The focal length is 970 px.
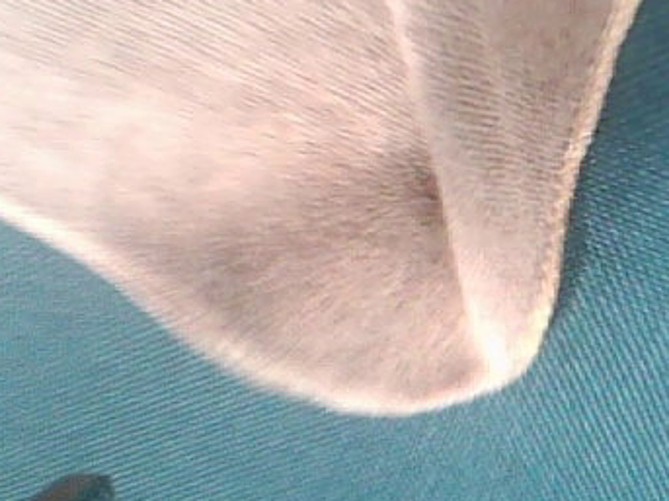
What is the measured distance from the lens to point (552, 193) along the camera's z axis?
0.186 m

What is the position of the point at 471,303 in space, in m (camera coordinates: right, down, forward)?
(0.028, 0.011, 0.201)

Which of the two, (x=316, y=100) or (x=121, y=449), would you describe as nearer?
(x=316, y=100)

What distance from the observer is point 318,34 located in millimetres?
185

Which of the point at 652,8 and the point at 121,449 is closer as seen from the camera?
the point at 652,8

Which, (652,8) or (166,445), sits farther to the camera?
(166,445)

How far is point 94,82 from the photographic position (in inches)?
8.00

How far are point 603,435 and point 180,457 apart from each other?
0.364 feet

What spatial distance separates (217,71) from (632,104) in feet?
0.261

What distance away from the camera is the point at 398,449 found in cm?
23.6

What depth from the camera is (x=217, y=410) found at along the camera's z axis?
24.7 cm

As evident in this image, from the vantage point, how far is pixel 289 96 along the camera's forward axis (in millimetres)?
192

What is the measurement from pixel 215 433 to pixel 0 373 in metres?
0.060

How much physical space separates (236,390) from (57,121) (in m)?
0.077

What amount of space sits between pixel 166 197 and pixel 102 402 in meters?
0.075

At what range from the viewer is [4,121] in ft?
0.704

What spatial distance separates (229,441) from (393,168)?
96 millimetres

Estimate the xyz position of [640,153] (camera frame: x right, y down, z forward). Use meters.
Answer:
(0.058, -0.019, 0.183)

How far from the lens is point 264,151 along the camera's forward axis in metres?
0.198

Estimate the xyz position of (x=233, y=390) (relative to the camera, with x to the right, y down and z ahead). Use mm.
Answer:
(-25, 35, 244)

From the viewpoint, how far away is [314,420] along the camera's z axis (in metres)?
0.240
